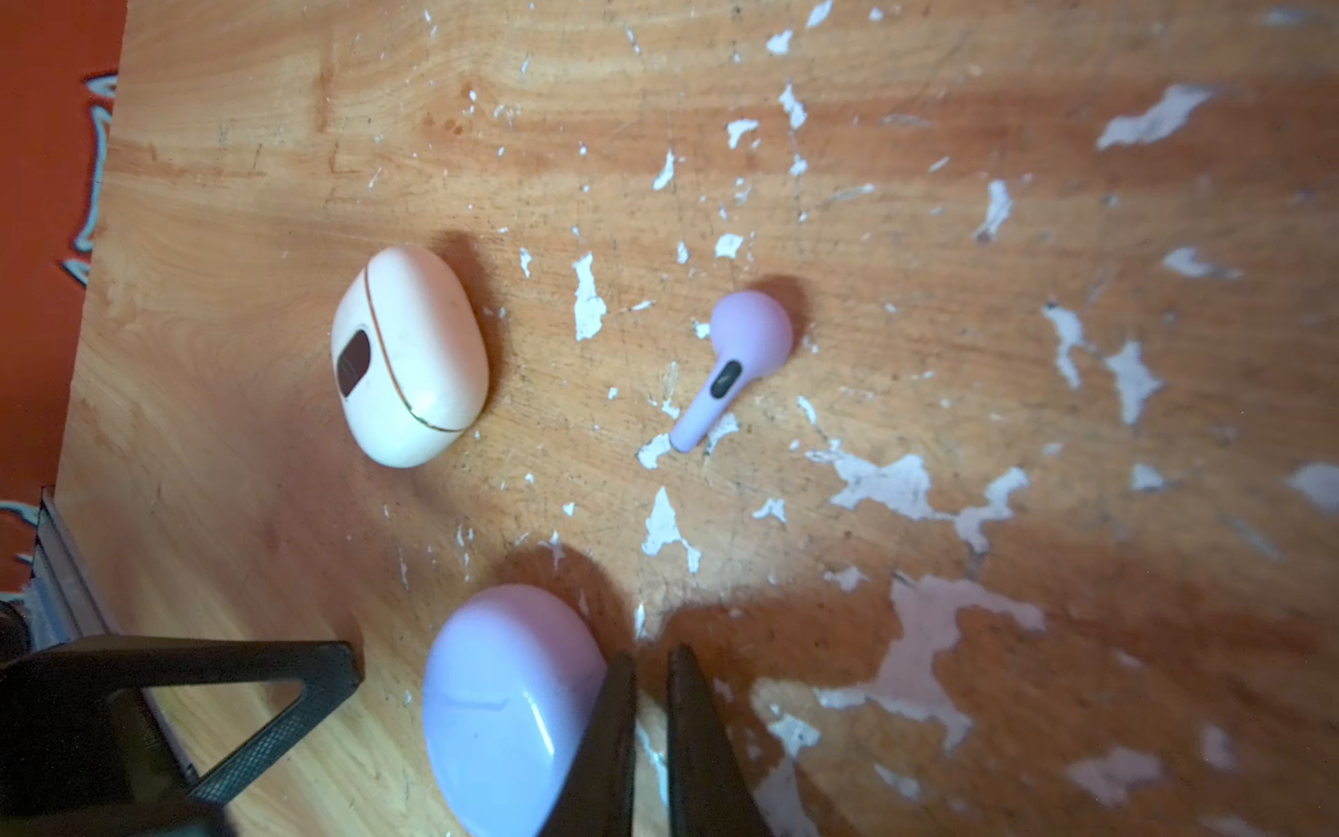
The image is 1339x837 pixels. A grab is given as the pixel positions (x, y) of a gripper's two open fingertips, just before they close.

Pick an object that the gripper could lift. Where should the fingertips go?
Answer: [[626, 328], [916, 415]]

